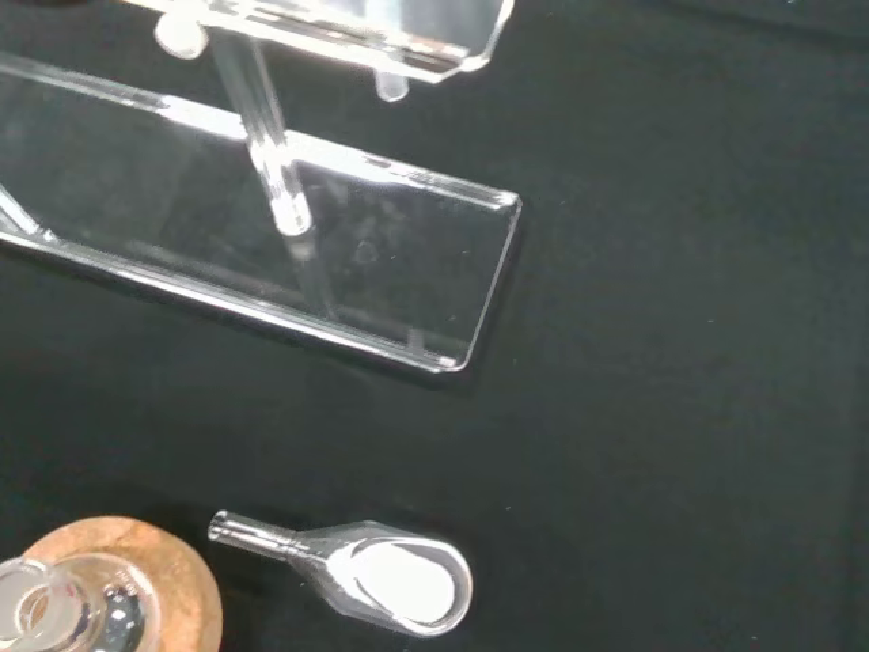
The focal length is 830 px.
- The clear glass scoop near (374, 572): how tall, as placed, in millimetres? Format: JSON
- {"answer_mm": 22}
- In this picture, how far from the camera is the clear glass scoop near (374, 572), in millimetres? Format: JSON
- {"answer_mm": 315}
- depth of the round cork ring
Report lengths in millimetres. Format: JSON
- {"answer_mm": 299}
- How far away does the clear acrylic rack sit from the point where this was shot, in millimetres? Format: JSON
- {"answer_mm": 398}
